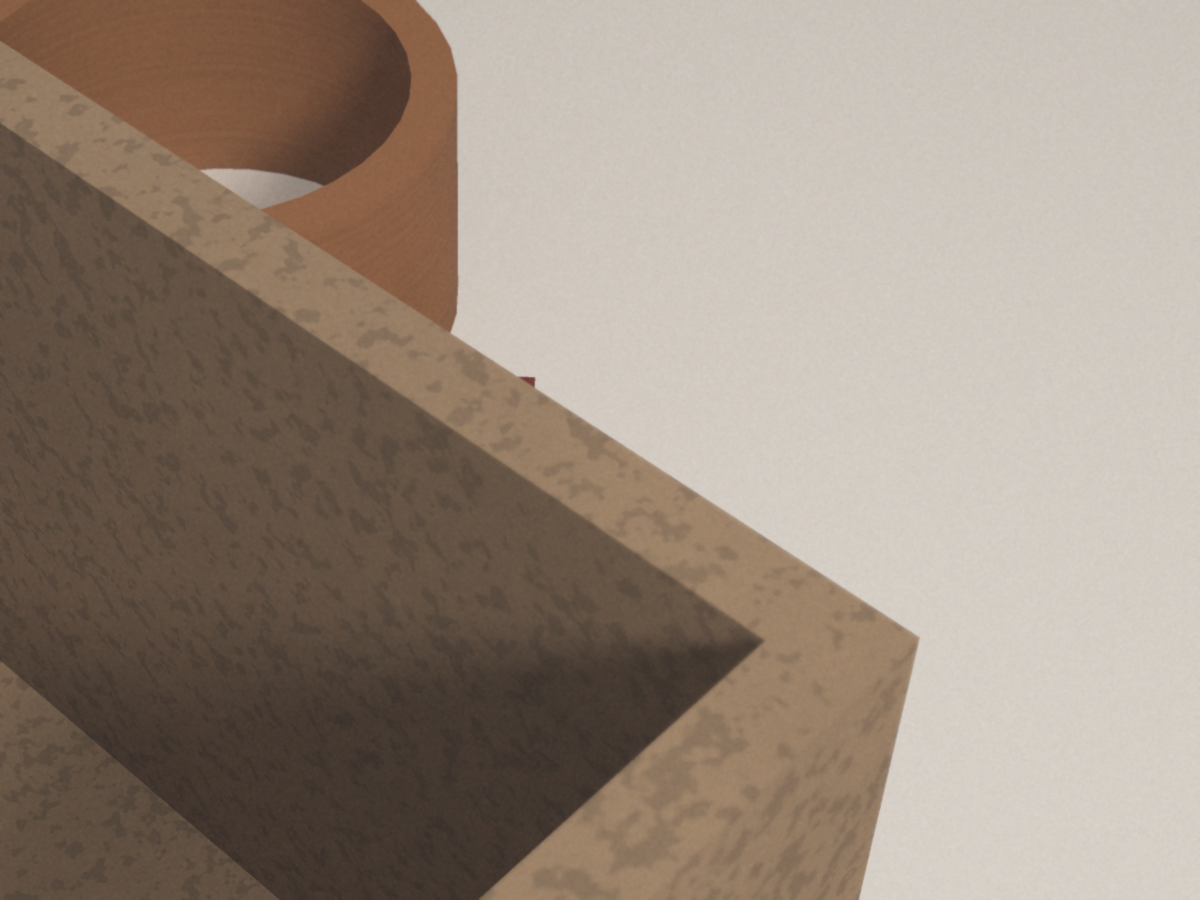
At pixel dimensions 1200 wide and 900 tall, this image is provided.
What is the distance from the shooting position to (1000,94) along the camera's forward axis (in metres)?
0.453

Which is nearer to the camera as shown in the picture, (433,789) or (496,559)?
(496,559)

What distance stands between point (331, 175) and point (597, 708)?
0.227m

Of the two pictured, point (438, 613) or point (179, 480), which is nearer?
point (438, 613)

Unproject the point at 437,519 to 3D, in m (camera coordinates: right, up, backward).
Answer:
(-0.016, -0.007, -0.214)

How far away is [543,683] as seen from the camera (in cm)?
21.6

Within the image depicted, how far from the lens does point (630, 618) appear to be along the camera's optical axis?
199 millimetres

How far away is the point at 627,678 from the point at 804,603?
0.078ft

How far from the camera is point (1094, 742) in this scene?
1.085 ft

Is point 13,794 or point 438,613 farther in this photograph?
point 13,794

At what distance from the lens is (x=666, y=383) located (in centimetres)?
38.4

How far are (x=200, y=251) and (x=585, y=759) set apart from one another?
6.6 cm

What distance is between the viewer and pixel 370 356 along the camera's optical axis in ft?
0.687

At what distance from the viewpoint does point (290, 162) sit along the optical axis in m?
0.420

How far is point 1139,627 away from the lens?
34.8 centimetres

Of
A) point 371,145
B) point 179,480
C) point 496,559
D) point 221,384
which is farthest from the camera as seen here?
point 371,145

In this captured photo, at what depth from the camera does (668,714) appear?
0.203 metres

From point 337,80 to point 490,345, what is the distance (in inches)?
2.33

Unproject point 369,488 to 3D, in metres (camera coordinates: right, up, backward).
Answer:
(-0.024, -0.004, -0.220)

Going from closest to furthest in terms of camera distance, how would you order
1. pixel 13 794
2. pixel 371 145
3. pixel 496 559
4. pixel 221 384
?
1. pixel 496 559
2. pixel 221 384
3. pixel 13 794
4. pixel 371 145

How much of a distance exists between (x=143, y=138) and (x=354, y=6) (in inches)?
6.25

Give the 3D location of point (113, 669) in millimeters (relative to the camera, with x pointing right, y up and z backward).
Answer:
(-68, -31, -298)

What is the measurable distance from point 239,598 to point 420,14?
0.513 ft
